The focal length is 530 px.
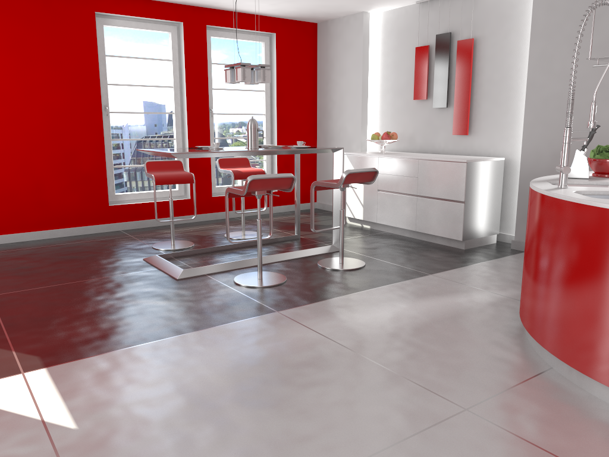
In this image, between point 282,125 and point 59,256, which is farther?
point 282,125

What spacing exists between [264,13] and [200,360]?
524cm

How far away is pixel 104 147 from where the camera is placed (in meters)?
5.93

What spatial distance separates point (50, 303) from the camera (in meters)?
3.64

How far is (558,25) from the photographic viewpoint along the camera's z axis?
4.64 metres

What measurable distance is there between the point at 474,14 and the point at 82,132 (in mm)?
4388

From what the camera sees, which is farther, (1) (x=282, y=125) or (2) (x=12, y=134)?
(1) (x=282, y=125)

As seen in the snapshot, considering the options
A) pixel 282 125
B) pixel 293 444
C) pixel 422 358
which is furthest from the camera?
pixel 282 125

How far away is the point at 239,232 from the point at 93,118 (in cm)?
203

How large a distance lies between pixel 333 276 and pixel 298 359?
62.0 inches

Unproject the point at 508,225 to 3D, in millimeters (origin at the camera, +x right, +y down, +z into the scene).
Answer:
(2124, -28, 5499)

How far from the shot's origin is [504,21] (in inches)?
208

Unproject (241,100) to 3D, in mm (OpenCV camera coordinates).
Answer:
(-837, -1693, 6968)

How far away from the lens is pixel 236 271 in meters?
4.45

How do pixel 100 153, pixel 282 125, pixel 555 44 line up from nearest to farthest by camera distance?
pixel 555 44 < pixel 100 153 < pixel 282 125

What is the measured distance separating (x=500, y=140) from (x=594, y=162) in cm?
219

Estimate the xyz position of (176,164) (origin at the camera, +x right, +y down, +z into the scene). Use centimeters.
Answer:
(-132, -66, 545)

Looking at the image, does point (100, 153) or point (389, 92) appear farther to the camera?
point (389, 92)

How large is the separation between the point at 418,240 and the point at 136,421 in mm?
4012

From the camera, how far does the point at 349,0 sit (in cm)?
600

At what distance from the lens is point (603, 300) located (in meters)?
2.27

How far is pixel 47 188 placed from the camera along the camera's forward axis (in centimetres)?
566

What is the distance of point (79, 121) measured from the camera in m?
5.74
